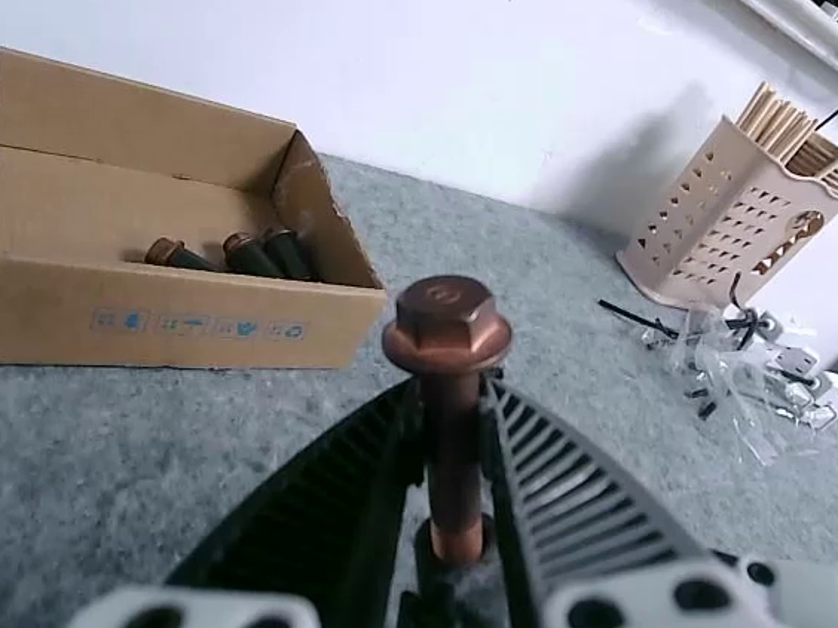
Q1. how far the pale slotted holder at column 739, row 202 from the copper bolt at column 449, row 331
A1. 0.504 meters

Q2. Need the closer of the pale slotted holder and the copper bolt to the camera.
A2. The copper bolt

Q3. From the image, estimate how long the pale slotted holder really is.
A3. 0.220 meters

